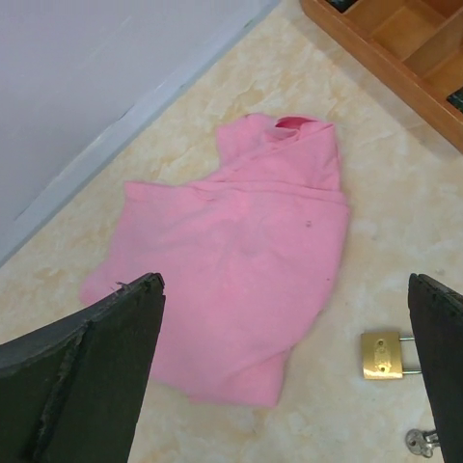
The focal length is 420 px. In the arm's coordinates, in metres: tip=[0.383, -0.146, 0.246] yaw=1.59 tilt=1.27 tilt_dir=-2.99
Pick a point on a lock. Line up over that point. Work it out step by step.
Lock: pixel (382, 361)
Spot straight below the gripper: (392, 346)
Offset right in the picture ≈ -0.008 m
Offset up in the picture ≈ -0.011 m
Picture right, in the arm's axes = (cos(yaw), sin(yaw)) = (cos(1.59), sin(1.59)) = (-0.019, 1.000)
Picture up, in the arm's axes = (-sin(yaw), cos(yaw)) = (-1.000, -0.019)
Move = offset right × picture right + offset up × picture up = -0.008 × (-0.019, 1.000) + (-0.011) × (-1.000, -0.019) = (0.011, -0.008) m
New position = tip + move = (0.383, -0.146) + (0.011, -0.008) = (0.394, -0.154) m
Distance to move = √(0.011² + (-0.008)²) = 0.014 m
Lined up already (within 0.02 m)? 0.014 < 0.02, so yes
